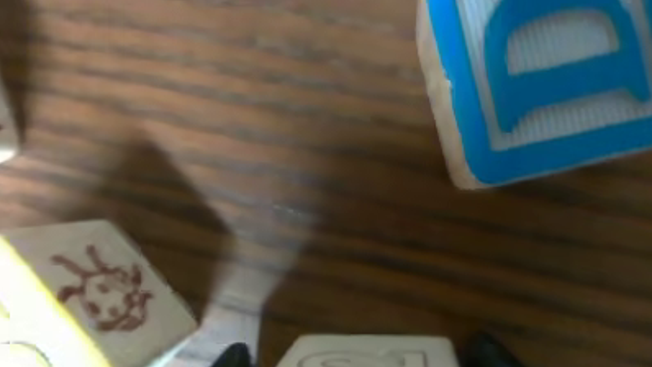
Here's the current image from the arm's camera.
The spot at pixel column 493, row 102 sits 0.066 metres from the camera.
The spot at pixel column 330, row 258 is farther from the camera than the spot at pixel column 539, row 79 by 0.035 metres.
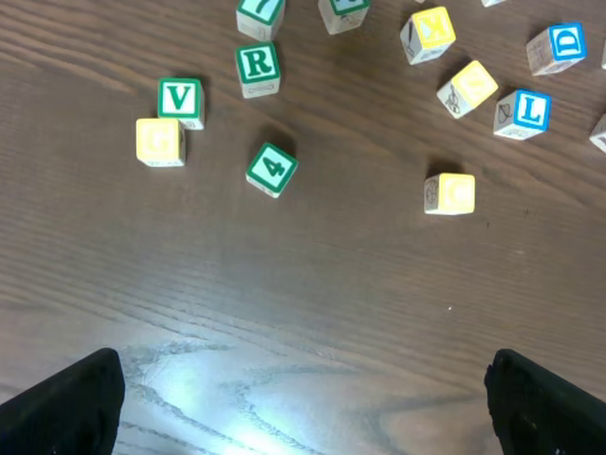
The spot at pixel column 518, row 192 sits 0.360 metres from the camera.
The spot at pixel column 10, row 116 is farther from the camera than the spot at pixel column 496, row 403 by 0.228 metres.
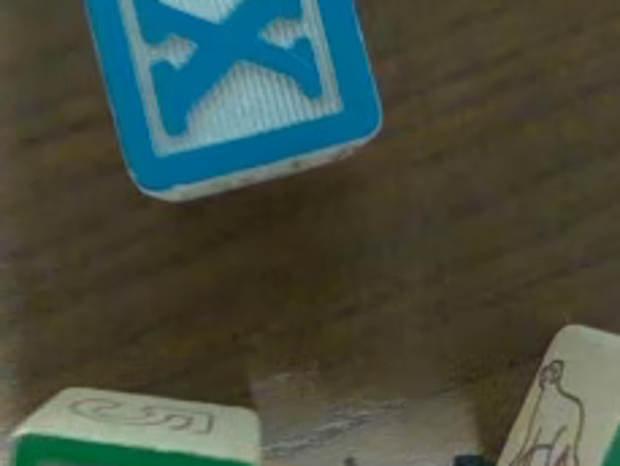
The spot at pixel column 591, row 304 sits 0.138 metres from the camera.
